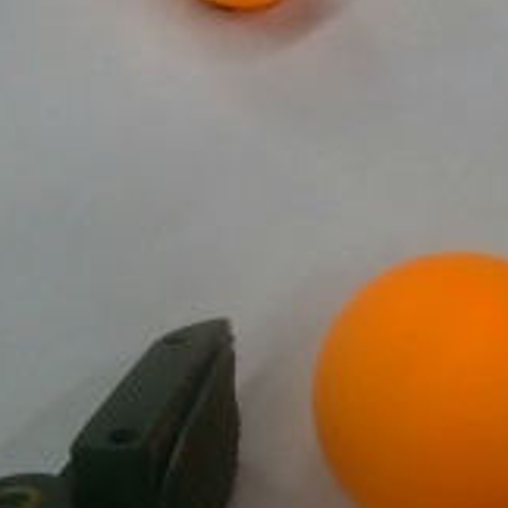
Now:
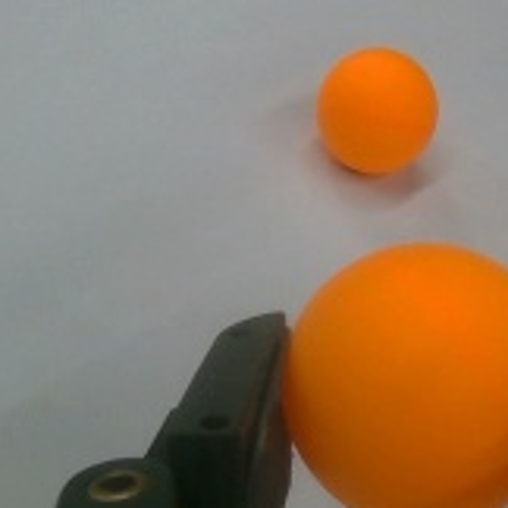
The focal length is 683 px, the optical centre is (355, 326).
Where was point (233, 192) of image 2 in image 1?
[44, 58]
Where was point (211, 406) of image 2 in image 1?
on the gripper
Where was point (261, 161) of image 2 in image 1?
[87, 11]
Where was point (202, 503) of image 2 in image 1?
on the gripper
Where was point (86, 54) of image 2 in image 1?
out of view
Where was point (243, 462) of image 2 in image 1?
on the gripper
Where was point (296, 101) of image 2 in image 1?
out of view
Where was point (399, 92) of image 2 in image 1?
out of view
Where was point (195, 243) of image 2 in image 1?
out of view
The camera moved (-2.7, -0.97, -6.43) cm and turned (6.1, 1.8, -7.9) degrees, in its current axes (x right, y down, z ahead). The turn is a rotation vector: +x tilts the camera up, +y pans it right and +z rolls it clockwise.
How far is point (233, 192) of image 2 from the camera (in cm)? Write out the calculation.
Same point in image 1: (44, 58)
Lens distortion: small
Corrected for the turn = (44, 58) rotated by (-6.1, -1.8, 7.9) degrees = (64, 96)
Disparity in x = 64 - 233 = -169 px
Pixels from centre = 64 - 355 = -291 px
Depth = (focal length * move right - pixels from centre * move ahead) / disparity = (683 * (-2.7) - (-291) * (-6.43)) / (-169) = (-1844.1 - 1871.13) / (-169) = -3715.23 / (-169) = 22.0 cm
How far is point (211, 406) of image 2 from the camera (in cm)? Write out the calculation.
Same point in image 1: it moves with the camera, so can't triangulate
Depth ~ 7.7 cm
